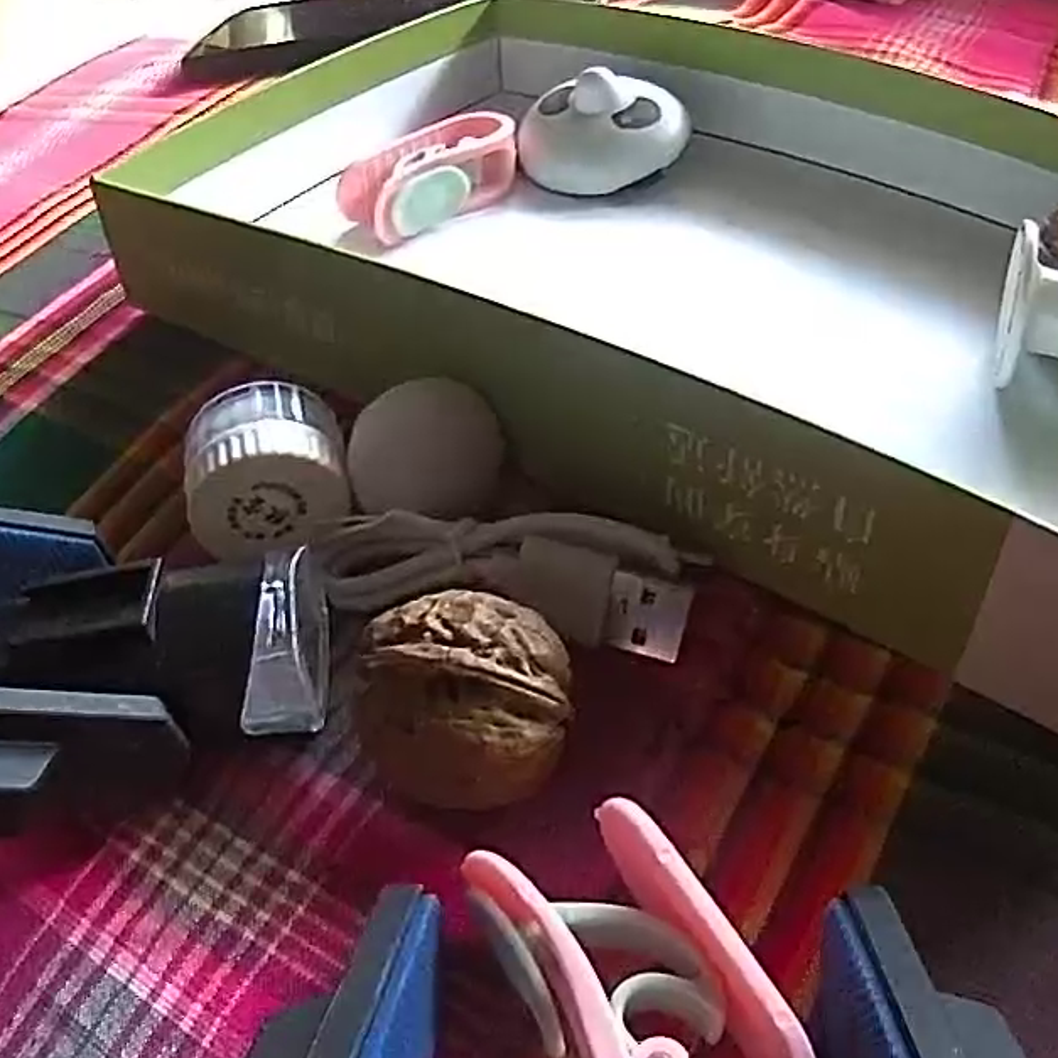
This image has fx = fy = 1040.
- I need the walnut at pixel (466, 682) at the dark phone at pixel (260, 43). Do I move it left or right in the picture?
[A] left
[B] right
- A
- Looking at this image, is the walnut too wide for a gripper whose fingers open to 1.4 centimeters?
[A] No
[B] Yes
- B
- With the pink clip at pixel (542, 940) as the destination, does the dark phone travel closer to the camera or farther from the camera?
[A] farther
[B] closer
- B
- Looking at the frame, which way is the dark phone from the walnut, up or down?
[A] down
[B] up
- B
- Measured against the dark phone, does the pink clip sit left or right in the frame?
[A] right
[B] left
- A
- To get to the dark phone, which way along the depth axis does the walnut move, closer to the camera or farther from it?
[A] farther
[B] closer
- A
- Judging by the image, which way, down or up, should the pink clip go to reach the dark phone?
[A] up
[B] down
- A
